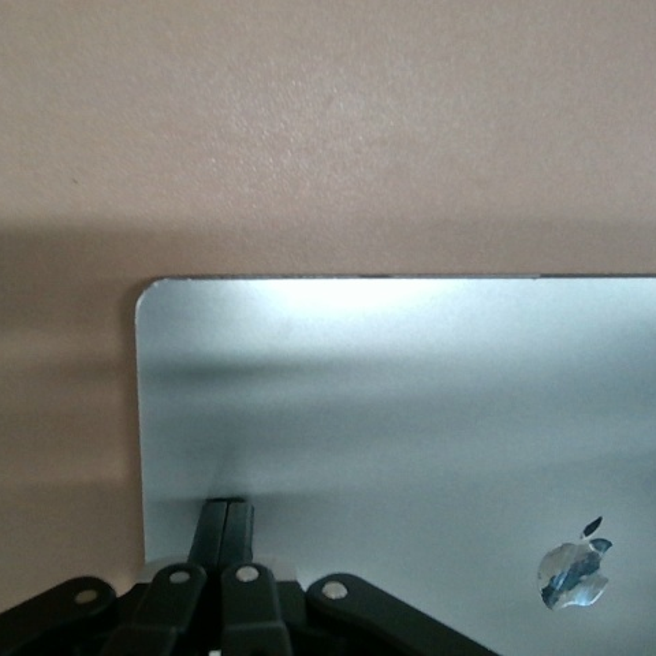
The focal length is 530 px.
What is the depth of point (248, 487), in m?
0.163
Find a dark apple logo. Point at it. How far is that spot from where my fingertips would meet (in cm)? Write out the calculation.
Where the fingertips would meet: at (227, 534), depth ≈ 16.4 cm
Dark apple logo: at (576, 570), depth ≈ 19.8 cm
Ahead = object depth - fingertip depth = 19.8 - 16.4 = 3.4 cm
Right of the fingertips ≈ 12.9 cm
Down from the fingertips ≈ 2.7 cm
Total distance = sqrt(ahead^2 + right^2 + down^2) = sqrt(3.4^2 + 12.9^2 + 2.7^2) = 13.6 cm
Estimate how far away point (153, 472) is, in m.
0.155
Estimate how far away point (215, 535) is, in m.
0.139
